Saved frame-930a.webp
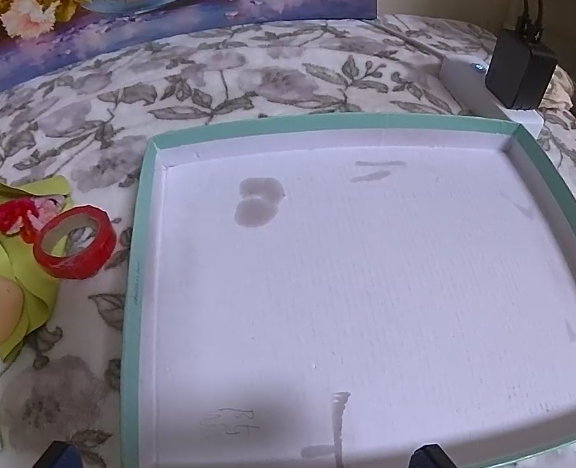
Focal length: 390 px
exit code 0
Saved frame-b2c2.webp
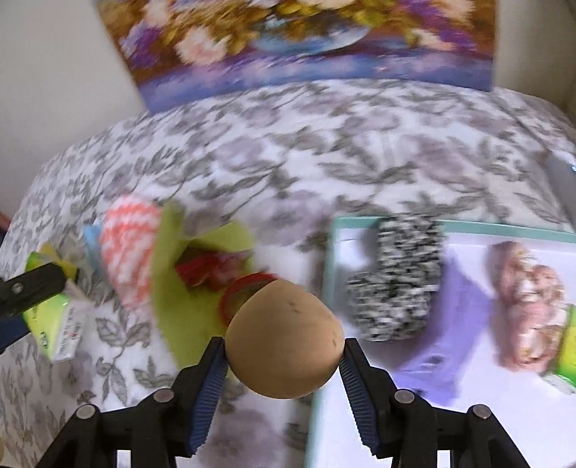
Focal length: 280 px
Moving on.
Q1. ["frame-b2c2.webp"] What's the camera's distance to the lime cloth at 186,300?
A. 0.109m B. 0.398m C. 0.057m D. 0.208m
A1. D

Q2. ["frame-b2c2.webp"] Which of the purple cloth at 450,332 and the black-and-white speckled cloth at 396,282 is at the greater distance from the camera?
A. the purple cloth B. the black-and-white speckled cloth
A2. B

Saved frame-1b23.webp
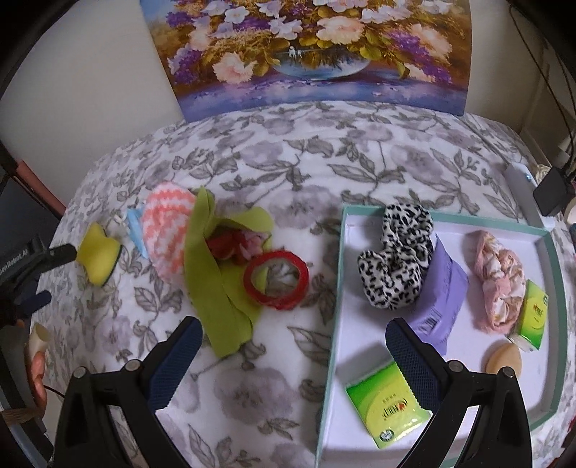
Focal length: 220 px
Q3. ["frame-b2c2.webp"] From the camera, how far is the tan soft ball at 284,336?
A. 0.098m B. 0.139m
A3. A

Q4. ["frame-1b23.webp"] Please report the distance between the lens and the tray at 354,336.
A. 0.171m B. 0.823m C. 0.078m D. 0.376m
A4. A

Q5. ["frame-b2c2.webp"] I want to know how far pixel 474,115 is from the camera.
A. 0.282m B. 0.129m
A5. A

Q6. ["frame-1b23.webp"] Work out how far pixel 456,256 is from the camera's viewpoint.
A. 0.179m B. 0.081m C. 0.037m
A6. A

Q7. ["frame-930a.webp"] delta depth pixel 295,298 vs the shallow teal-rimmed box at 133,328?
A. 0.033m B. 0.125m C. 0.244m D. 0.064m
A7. A

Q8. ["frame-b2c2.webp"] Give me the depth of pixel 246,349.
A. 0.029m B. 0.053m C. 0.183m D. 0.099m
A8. D

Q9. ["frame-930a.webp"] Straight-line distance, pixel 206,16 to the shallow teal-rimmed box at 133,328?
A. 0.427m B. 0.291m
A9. A

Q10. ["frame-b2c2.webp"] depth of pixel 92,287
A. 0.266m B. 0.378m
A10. A

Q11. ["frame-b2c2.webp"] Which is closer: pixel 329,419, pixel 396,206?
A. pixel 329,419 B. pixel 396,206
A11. A

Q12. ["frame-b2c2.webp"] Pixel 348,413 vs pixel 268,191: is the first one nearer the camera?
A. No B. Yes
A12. B

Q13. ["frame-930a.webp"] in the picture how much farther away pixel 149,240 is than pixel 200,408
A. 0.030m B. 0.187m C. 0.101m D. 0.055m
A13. D

